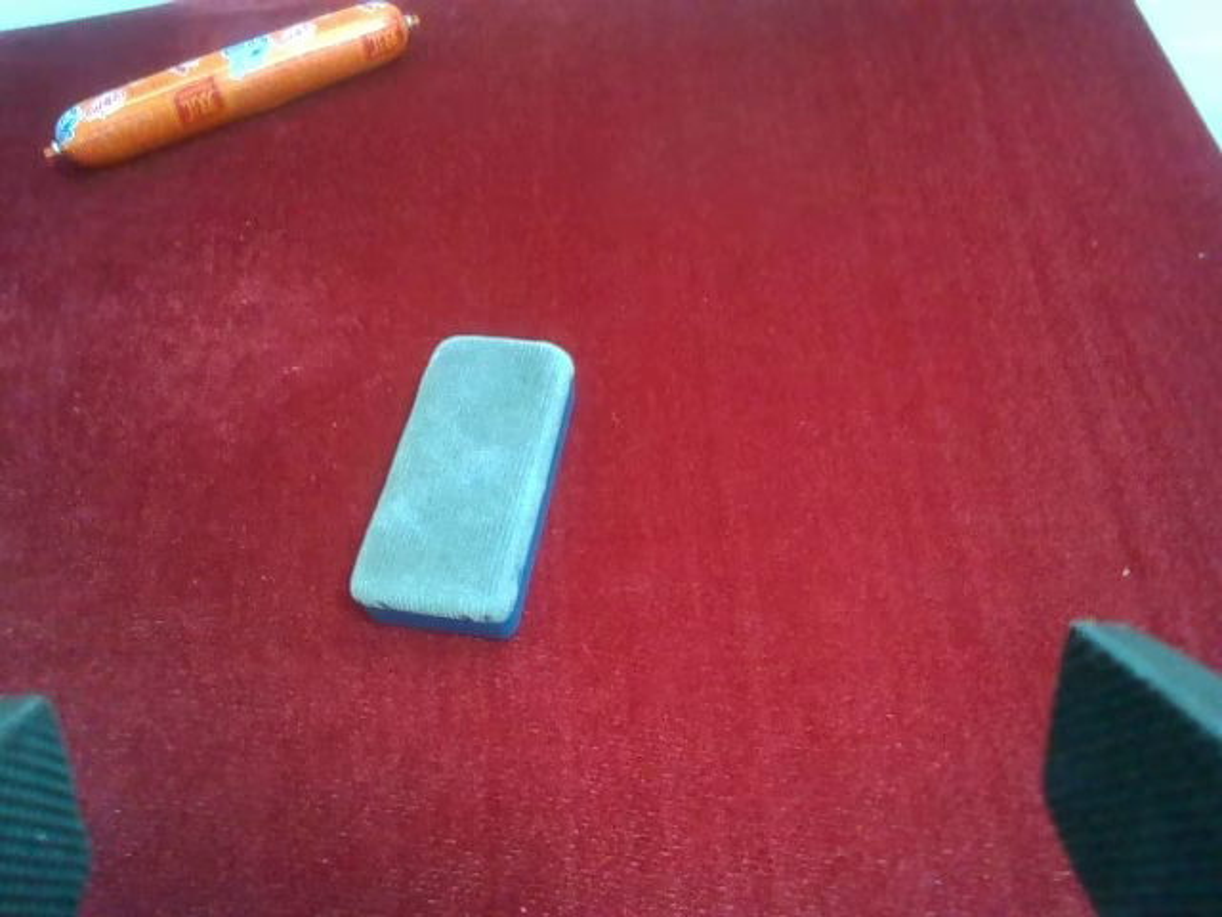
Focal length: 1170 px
> Is the breadth of the eraser smaller than 4 inches? True or false?
true
> How far away from the viewer does the eraser sit?
about 15.7 inches
